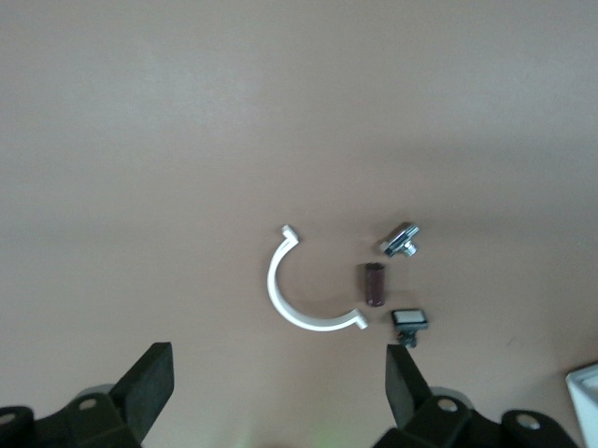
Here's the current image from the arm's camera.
In image terms, is the needed movement of the dark cylinder to the left or to the right to align it with the gripper?
Options: right | left
=> left
Looking through the camera, how would the dark cylinder at (375, 270) have to move, left/right, up/down and forward/back, to end up at the white curved clamp at (314, 324)?
Options: 8.7 cm to the right, 8.9 cm up, 3.6 cm forward | 8.7 cm to the right, 8.9 cm down, 3.6 cm forward | 8.7 cm to the left, 8.9 cm up, 3.6 cm forward | 8.7 cm to the left, 8.9 cm down, 3.6 cm forward
=> 8.7 cm to the left, 8.9 cm down, 3.6 cm forward
